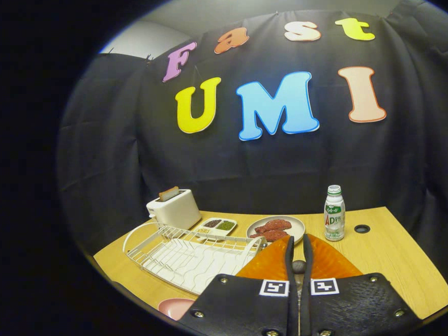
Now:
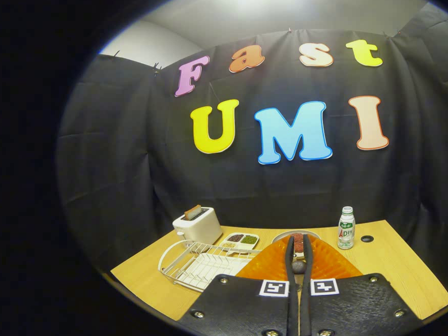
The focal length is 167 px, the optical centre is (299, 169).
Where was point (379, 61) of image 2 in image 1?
[371, 36]
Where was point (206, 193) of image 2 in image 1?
[188, 176]
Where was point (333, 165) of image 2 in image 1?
[322, 141]
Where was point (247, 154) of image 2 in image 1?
[228, 131]
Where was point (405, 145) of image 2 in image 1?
[405, 121]
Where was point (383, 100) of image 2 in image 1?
[377, 71]
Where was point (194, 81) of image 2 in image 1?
[181, 66]
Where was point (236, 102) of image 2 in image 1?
[218, 79]
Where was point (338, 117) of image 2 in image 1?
[327, 88]
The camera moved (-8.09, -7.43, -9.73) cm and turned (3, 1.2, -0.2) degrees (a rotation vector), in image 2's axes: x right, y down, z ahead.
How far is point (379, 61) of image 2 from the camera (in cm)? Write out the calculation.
Same point in image 1: (371, 36)
Lens distortion: too large to triangulate
Estimated depth ≈ 65.9 cm
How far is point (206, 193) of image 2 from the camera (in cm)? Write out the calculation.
Same point in image 1: (188, 176)
Lens distortion: too large to triangulate
Estimated depth ≈ 80.7 cm
